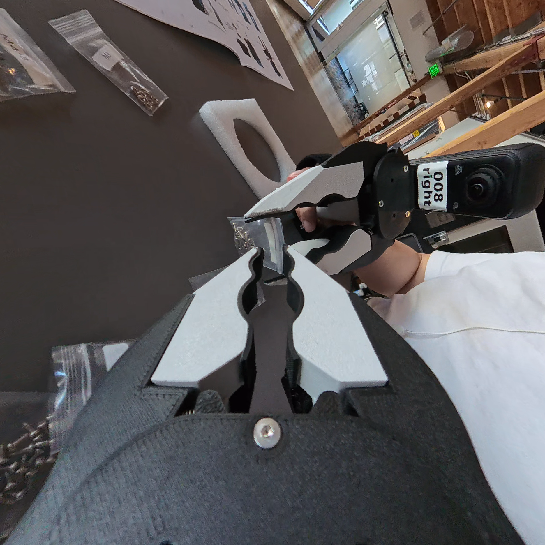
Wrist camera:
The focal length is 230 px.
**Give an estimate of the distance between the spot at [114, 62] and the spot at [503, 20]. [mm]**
~6925 mm

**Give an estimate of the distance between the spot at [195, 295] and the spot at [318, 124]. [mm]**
~631 mm

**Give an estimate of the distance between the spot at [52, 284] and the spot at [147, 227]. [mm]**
~58 mm

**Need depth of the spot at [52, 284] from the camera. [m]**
~0.106 m

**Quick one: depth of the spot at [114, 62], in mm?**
~169 mm

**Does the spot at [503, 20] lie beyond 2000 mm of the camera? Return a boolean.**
true

